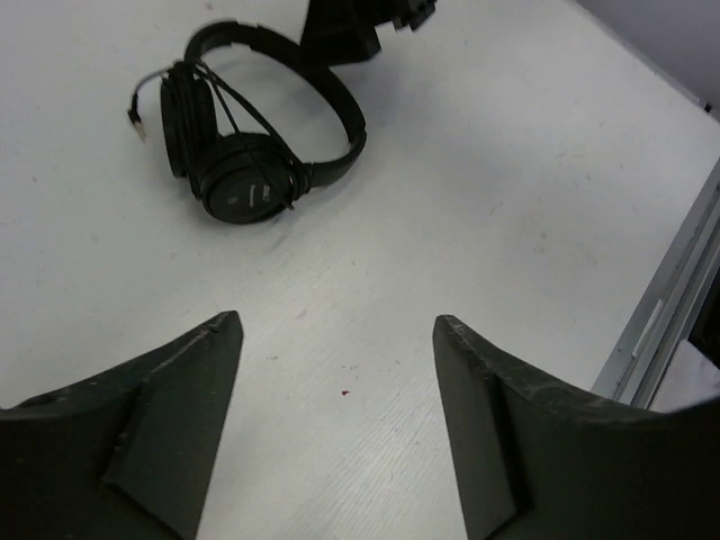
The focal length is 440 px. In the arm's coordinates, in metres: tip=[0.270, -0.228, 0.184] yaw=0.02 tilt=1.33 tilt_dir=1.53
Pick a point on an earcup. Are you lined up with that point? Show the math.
Earcup: pixel (236, 194)
Where the gripper would land if it went straight down: (283, 402)
Gap right in the picture ~ -0.046 m
Gap up in the picture ~ 0.127 m
Picture right, in the arm's axes = (cos(yaw), sin(yaw)) = (cos(0.02), sin(0.02)) = (1.000, 0.020)
Picture up, in the arm's axes = (-sin(yaw), cos(yaw)) = (-0.020, 1.000)
Move = gap right * picture right + gap up * picture up = -0.046 * (1.000, 0.020) + 0.127 * (-0.020, 1.000) = (-0.049, 0.126) m
Target = tip + move = (0.270, -0.228) + (-0.049, 0.126) = (0.221, -0.102) m
Length of the move = sqrt((-0.049)**2 + 0.126**2) = 0.135 m
Lined up (within 0.02 m)? 0.135 >= 0.02, so no
